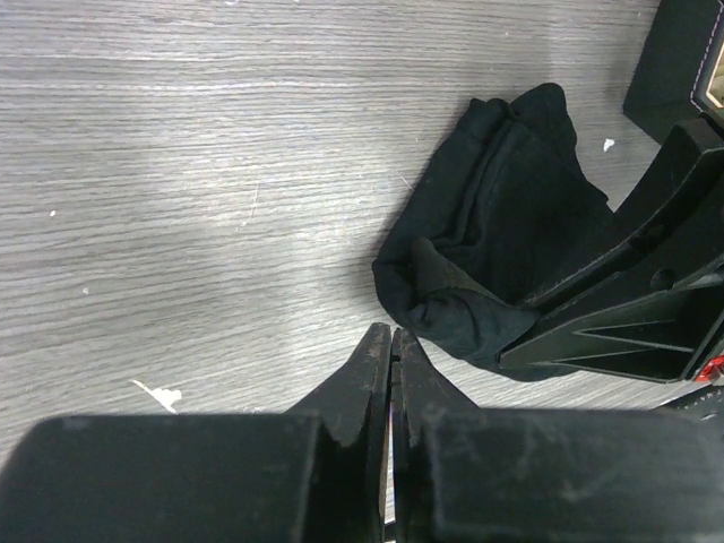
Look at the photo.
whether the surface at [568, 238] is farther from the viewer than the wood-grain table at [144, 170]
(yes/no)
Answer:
Yes.
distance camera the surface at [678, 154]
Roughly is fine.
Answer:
Roughly 173 mm.
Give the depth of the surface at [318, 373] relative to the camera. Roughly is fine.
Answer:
Roughly 234 mm.
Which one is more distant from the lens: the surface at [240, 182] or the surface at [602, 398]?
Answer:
The surface at [602, 398].
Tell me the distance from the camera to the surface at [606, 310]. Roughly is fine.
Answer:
Roughly 184 mm.
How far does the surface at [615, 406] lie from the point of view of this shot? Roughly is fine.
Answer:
Roughly 326 mm.
